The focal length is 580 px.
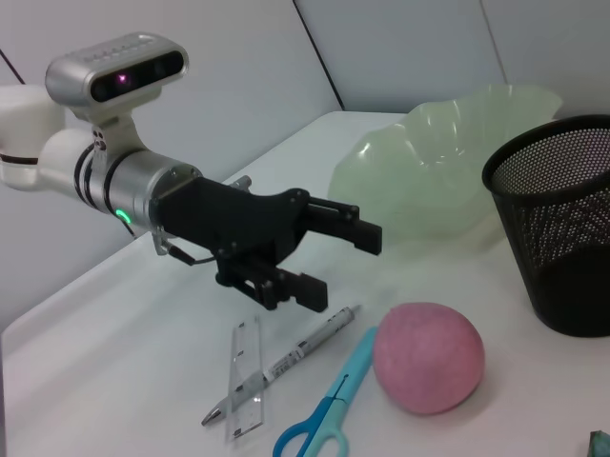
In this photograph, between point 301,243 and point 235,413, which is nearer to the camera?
point 235,413

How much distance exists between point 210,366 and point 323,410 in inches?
5.81

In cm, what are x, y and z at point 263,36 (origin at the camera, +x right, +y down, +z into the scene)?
(-7.5, -30.1, 90.3)

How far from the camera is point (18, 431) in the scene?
0.544 m

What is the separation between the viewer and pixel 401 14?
0.714 m

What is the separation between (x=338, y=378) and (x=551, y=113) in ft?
0.924

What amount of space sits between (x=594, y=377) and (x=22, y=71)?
0.745 meters

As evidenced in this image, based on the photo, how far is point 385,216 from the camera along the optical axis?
473 millimetres

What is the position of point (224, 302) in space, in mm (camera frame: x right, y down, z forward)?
(-87, 73, 577)

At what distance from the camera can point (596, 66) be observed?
0.528 metres

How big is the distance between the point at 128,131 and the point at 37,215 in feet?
1.554

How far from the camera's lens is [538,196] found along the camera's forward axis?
29.9cm

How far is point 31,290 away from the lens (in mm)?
816

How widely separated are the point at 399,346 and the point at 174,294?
1.213 ft

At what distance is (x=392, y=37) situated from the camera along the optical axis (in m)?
0.760

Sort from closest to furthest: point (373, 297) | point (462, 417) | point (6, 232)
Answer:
point (462, 417), point (373, 297), point (6, 232)

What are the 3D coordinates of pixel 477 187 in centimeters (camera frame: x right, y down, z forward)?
(15.4, -4.0, 54.0)

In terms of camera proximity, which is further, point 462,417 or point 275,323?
point 275,323

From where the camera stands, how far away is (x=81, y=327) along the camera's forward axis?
0.681 m

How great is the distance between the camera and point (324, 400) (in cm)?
38.7

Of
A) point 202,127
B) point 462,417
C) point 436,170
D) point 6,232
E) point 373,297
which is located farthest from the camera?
point 202,127

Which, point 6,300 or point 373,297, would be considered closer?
point 373,297

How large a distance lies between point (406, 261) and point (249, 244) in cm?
18.7
